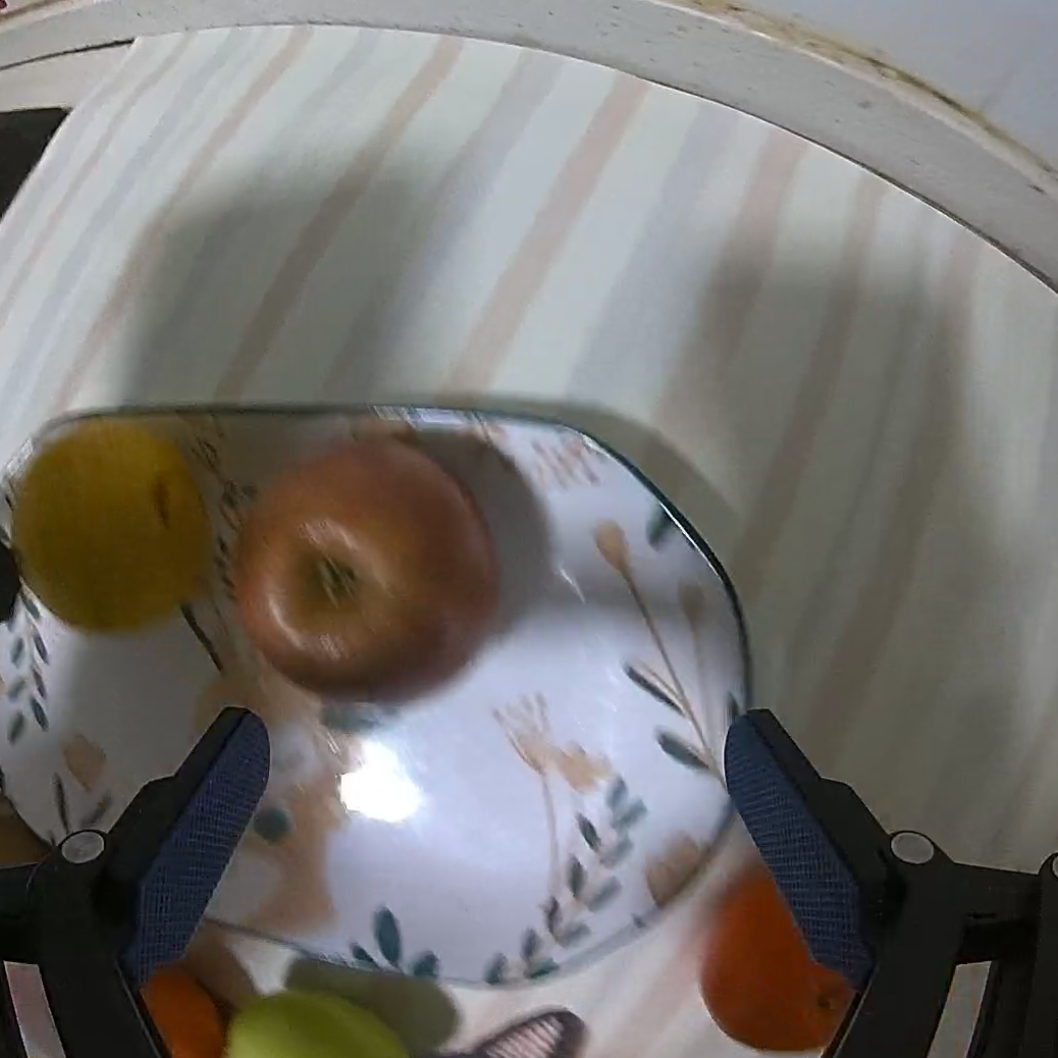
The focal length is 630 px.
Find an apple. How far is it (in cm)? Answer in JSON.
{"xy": [366, 565], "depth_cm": 12.2}
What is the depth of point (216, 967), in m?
0.19
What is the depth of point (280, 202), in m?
0.21
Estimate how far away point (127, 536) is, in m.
0.14
